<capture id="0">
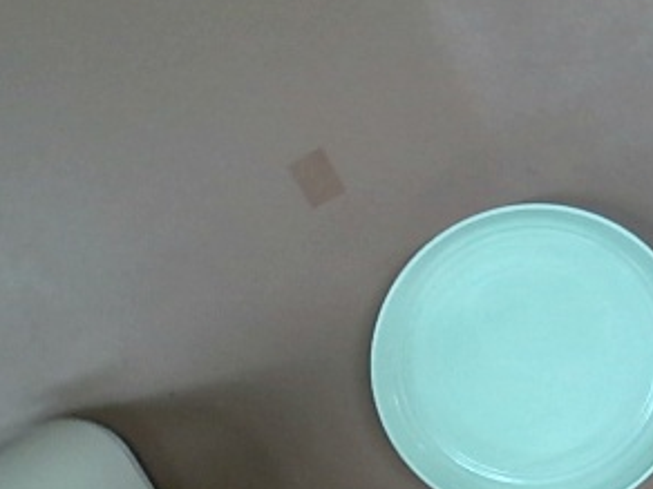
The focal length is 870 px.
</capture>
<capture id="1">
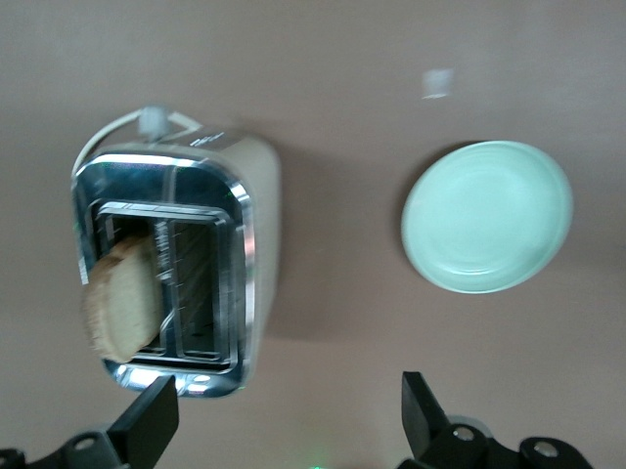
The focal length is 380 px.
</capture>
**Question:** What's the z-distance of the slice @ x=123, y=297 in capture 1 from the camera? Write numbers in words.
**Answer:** Twelve inches.

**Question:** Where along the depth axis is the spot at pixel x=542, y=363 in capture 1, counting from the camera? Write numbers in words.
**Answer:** Twenty-two inches.

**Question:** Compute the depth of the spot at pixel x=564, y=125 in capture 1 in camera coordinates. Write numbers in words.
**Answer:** Seventeen inches.

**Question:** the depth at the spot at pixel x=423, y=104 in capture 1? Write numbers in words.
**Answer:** Seventeen inches.

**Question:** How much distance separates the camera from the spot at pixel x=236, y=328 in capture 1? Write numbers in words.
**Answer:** Fourteen inches.

